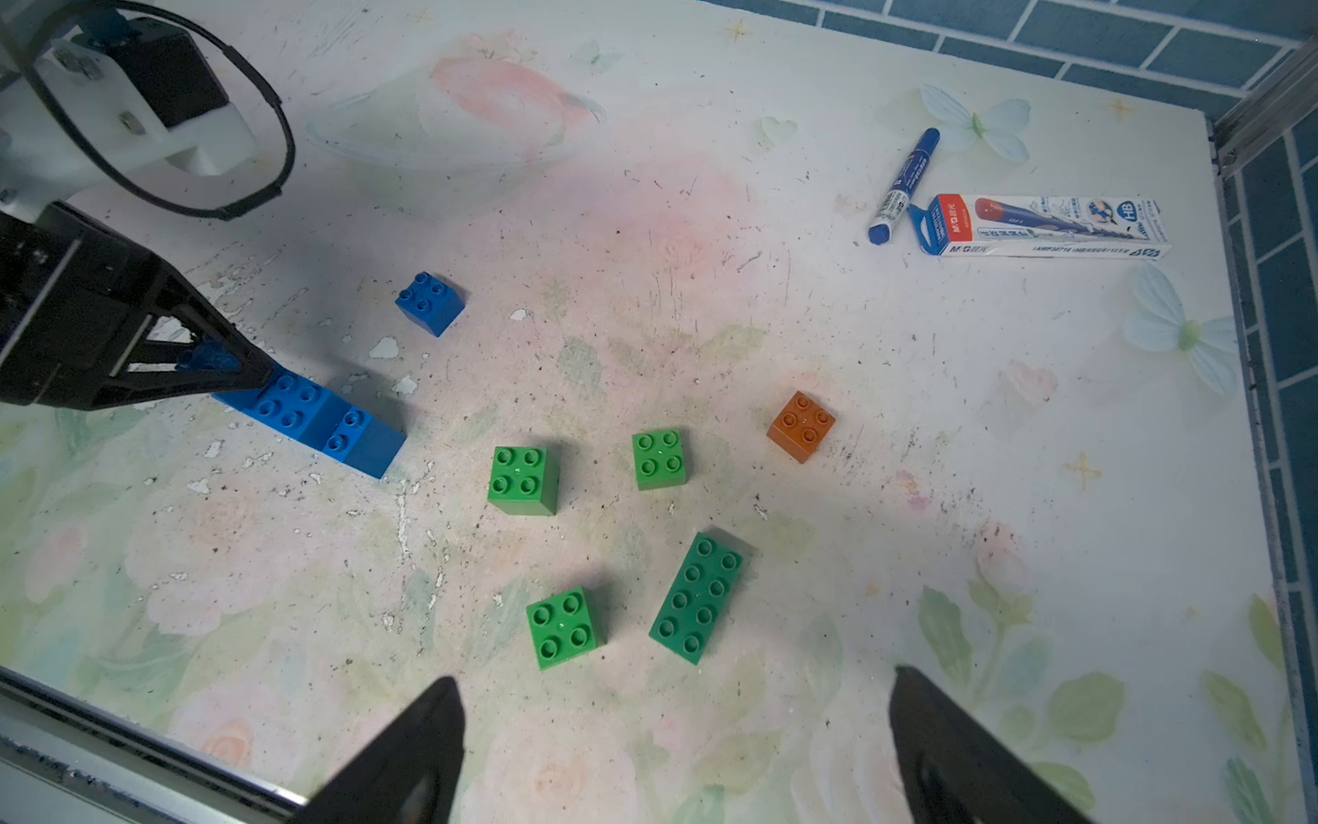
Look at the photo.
1. A vertical line sweeps across the photo from right to left. Which does it reach last, the orange brick at pixel x=803, y=421 or the blue brick at pixel x=428, y=301?
A) the orange brick
B) the blue brick
B
2. If a text caption were centered exactly between the orange brick at pixel x=803, y=421 and the blue brick at pixel x=428, y=301, on which side of the caption would the orange brick at pixel x=803, y=421 be: left or right?
A) left
B) right
B
3. To put the pen box at pixel x=968, y=224 dead centre, is aiming the camera a bit more to the right the correct fix?
A) yes
B) no
A
